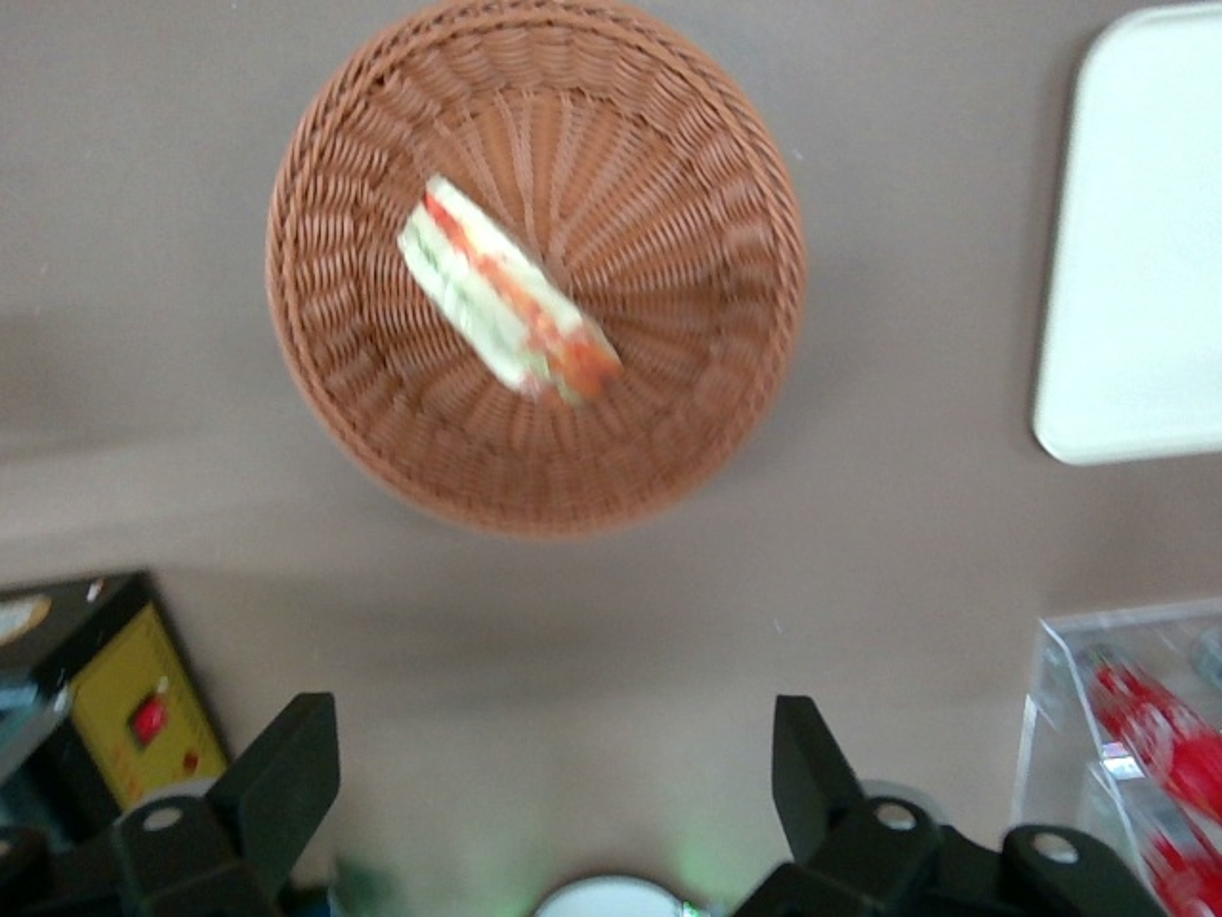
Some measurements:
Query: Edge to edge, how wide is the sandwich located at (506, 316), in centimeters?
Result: Approximately 5 centimeters.
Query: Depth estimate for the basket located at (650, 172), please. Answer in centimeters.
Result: Somewhere near 43 centimeters.
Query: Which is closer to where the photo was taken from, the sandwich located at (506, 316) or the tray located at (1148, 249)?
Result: It looks like the sandwich is nearer.
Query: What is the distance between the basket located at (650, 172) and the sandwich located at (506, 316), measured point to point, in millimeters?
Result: About 141 millimeters apart.
